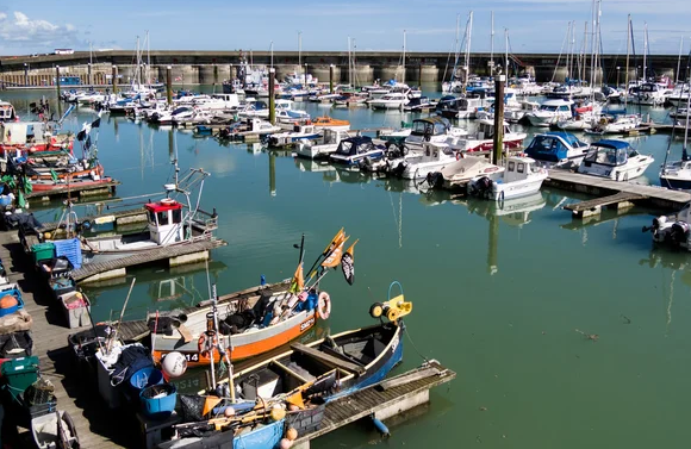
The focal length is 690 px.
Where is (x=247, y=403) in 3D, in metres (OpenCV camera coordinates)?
(-1.35, 2.45, 9.47)

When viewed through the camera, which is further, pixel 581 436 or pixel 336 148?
pixel 336 148

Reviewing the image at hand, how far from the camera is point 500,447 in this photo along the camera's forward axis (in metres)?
10.4

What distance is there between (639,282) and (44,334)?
14.0 meters

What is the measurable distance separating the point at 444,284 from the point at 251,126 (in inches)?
1148

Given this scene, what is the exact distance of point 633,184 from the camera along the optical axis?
27.1 metres

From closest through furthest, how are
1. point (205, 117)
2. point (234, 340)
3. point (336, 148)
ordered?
point (234, 340), point (336, 148), point (205, 117)

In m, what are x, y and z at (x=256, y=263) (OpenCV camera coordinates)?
(-2.41, 1.07, 18.79)

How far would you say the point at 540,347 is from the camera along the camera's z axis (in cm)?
1368

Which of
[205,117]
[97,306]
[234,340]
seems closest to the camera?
[234,340]

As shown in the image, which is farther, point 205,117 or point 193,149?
point 205,117

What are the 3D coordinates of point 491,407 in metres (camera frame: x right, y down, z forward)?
(2.42, 3.04, 11.43)

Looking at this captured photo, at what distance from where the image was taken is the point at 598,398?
11761 millimetres

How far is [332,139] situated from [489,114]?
20159mm

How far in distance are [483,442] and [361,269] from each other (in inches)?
320

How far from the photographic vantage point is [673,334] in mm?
14592

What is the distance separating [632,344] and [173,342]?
354 inches

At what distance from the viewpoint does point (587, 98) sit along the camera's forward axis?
63.0 metres

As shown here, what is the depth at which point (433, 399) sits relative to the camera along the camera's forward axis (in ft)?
37.5

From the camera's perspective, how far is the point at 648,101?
67.8m

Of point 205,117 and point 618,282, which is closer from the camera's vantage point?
point 618,282

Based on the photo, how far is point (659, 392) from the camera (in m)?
12.1

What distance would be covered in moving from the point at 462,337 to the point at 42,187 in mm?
18640
